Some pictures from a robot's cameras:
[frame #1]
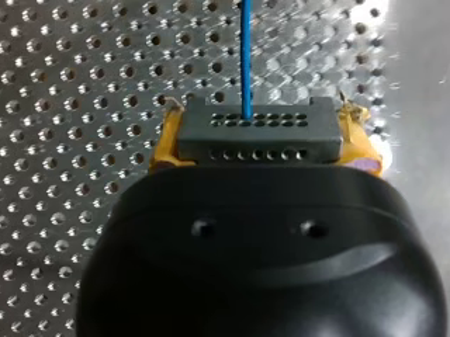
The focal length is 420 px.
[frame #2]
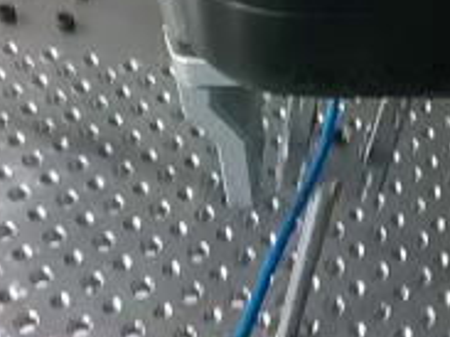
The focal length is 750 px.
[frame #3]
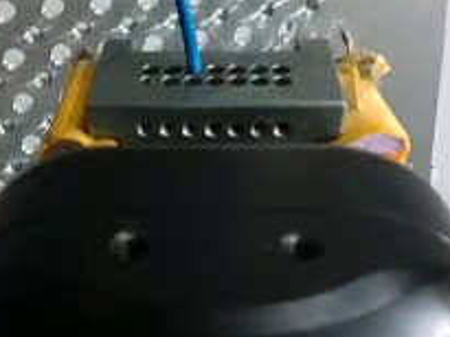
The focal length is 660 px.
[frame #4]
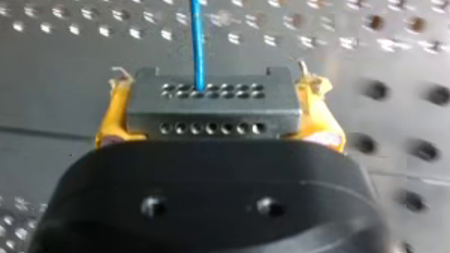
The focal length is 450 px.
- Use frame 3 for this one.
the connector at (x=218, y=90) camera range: 125 mm
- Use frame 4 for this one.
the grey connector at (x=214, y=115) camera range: 122 mm
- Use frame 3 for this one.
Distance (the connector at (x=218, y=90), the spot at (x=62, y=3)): 172 mm
